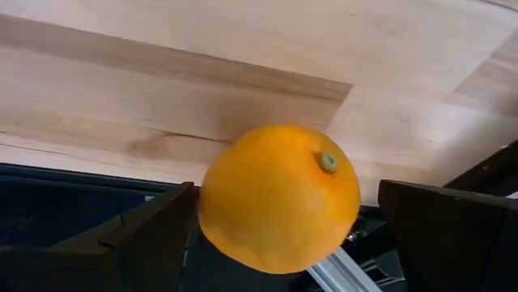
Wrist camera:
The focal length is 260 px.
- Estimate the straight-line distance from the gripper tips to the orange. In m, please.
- 0.023 metres
